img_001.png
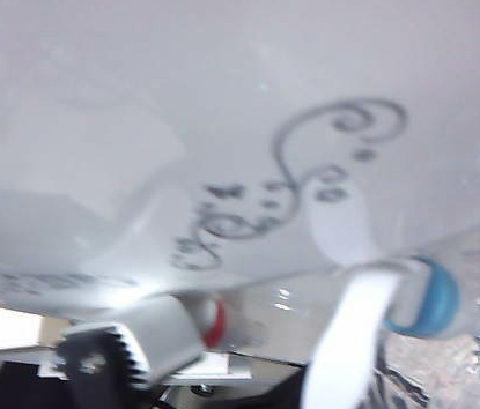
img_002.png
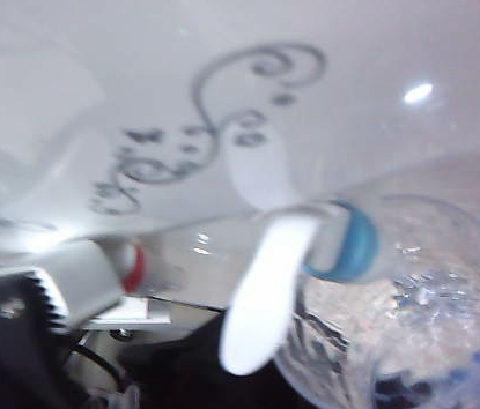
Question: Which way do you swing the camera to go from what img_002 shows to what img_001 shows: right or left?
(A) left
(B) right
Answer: (A) left

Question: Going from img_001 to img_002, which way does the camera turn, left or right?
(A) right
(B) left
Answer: (A) right

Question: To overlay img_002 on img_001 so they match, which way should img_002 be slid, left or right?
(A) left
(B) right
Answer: (B) right

